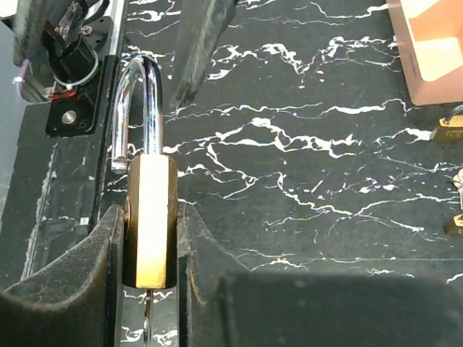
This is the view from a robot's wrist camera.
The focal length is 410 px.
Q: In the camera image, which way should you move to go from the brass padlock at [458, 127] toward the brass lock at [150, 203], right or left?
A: left
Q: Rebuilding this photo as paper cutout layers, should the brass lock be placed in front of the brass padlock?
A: yes
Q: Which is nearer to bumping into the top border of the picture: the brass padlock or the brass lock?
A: the brass padlock
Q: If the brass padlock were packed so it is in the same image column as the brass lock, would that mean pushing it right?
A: no
